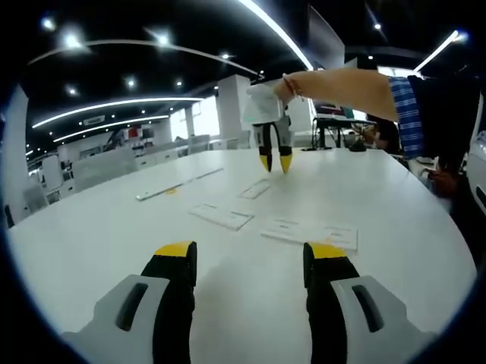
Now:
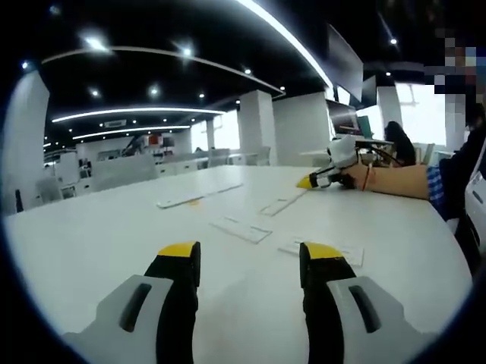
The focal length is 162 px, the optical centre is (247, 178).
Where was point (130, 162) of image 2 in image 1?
[110, 158]
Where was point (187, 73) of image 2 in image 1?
[165, 62]
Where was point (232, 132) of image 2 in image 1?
[212, 118]
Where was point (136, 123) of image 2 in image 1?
[115, 117]
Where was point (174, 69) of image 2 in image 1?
[151, 59]
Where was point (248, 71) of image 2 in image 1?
[226, 56]
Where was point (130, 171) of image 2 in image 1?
[111, 166]
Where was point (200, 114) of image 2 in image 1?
[179, 103]
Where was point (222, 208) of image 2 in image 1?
[202, 195]
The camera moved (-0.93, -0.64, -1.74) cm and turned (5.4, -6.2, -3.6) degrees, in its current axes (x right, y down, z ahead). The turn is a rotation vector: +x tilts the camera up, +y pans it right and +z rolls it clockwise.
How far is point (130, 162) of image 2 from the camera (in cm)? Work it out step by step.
Match in image 1: (110, 158)
Lens distortion: too large to triangulate
Estimated depth ≈ 89.7 cm
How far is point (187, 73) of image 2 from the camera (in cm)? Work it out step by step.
Match in image 1: (165, 62)
Lens distortion: too large to triangulate
Estimated depth ≈ 293.1 cm
